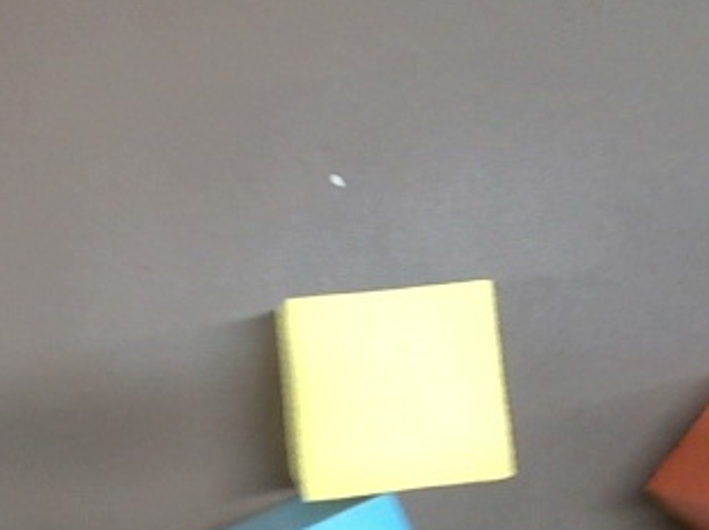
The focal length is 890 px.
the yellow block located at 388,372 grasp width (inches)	2.6
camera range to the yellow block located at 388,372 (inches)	10.3
